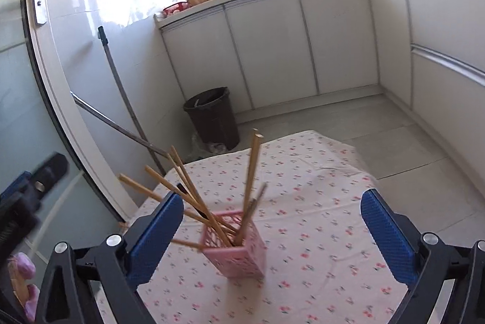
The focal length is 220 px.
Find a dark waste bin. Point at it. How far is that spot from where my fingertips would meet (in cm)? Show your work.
Where the fingertips would meet: pixel (274, 193), depth ≈ 12.9 cm
Dark waste bin: pixel (214, 117), depth ≈ 105.0 cm
Ahead = object depth − fingertip depth = 105.0 − 12.9 = 92.1 cm
Right of the fingertips ≈ -28.5 cm
Down from the fingertips ≈ -10.5 cm
Distance = √(ahead² + right² + down²) = √(92.1² + (-28.5)² + (-10.5)²) = 97.0 cm
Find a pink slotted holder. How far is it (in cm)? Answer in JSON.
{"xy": [237, 250], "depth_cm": 25.5}
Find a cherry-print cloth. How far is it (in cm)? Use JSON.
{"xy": [312, 218], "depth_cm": 38.7}
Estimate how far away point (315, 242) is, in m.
0.340
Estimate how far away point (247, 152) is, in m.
0.620
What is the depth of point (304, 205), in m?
0.416
